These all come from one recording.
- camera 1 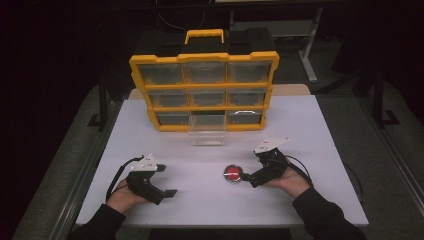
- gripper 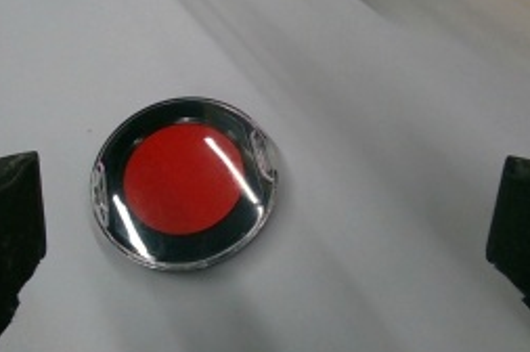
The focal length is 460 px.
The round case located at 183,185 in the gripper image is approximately 6.0 cm in width.
